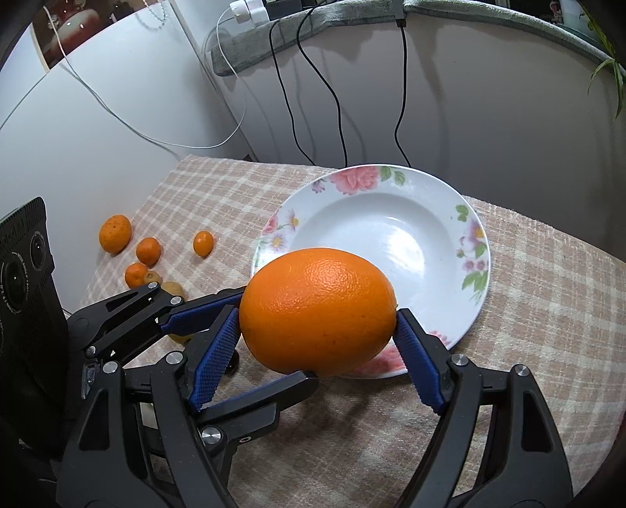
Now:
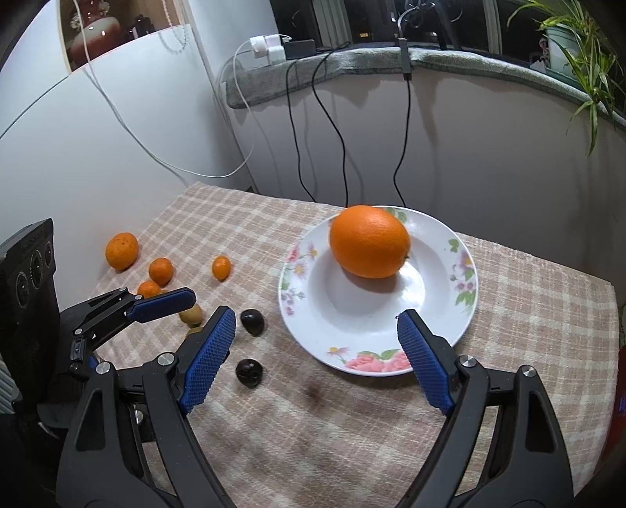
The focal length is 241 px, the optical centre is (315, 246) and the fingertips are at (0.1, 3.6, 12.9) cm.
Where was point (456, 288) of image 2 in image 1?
[464, 267]
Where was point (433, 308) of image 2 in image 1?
[436, 289]
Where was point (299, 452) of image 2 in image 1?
[274, 449]
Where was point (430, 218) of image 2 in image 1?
[435, 179]
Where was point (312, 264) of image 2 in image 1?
[292, 235]
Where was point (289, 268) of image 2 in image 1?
[265, 241]
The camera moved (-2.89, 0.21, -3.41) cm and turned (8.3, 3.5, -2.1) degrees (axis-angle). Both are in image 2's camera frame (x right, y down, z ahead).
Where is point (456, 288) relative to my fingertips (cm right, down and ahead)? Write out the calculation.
In image 1: (464, 267)
Lens distortion: too large to triangulate
Estimated depth ≈ 18.0 cm
Right of the camera ≈ 12.2 cm
Down from the camera ≈ 3.6 cm
Offset = (right, down, depth) − fingertips = (12.2, 3.6, 18.0) − (0.1, 3.6, 12.9) = (12.1, 0.0, 5.1) cm
If I closed now, would that point be between the fingertips? no
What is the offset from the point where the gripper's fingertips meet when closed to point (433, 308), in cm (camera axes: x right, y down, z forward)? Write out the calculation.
In image 1: (436, 289)
Lens distortion: too large to triangulate
Estimated depth ≈ 18.6 cm
Right of the camera ≈ 10.3 cm
Down from the camera ≈ 5.3 cm
Offset = (right, down, depth) − fingertips = (10.3, 5.3, 18.6) − (0.1, 3.6, 12.9) = (10.2, 1.7, 5.7) cm
If I closed now, would that point be between the fingertips? no
